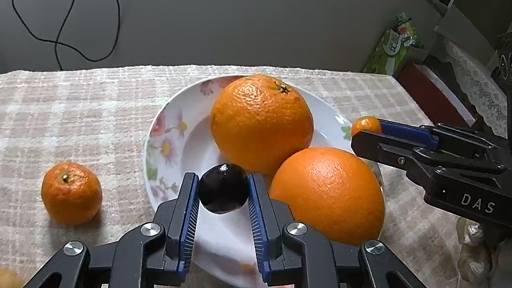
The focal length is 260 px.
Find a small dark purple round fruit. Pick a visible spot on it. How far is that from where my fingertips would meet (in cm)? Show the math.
Where the fingertips would meet: at (223, 181), depth: about 13.1 cm
Small dark purple round fruit: at (222, 189), depth: about 10.9 cm
Forward = object depth - fingertip depth = 10.9 - 13.1 = -2.2 cm
Right of the fingertips: about 0.0 cm
Down from the fingertips: about -0.2 cm
Distance = sqrt(forward^2 + right^2 + down^2) = sqrt((-2.2)^2 + 0.0^2 + (-0.2)^2) = 2.2 cm
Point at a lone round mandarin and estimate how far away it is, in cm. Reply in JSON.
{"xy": [72, 192], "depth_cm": 12.0}
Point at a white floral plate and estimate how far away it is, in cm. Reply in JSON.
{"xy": [168, 137], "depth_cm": 16.7}
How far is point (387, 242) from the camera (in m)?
0.166
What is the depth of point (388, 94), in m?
0.347
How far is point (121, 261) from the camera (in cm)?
6.3
